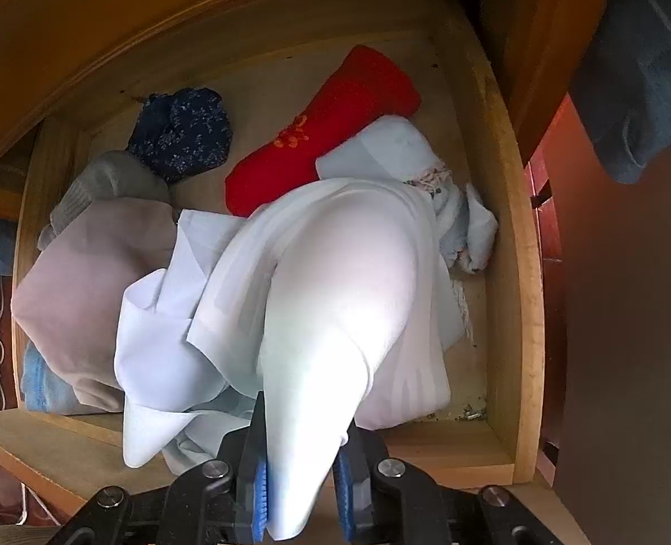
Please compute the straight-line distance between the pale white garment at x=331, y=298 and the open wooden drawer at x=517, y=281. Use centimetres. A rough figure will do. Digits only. 8
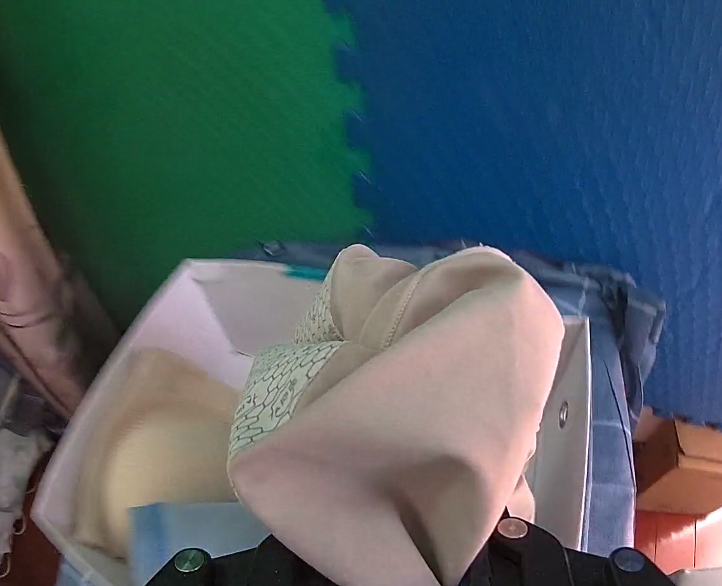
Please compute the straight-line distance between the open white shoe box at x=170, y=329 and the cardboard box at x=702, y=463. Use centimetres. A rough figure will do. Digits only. 77
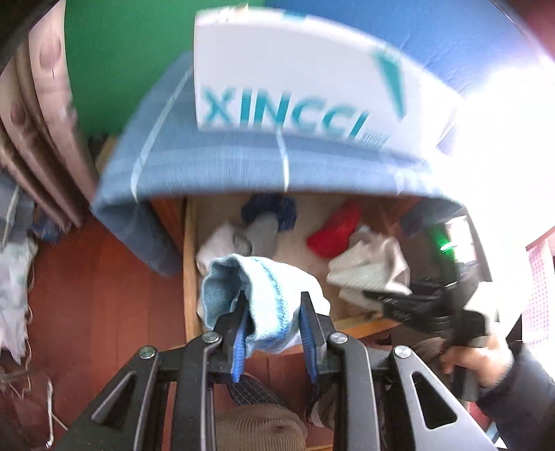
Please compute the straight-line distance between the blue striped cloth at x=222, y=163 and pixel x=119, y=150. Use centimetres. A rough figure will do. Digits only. 12
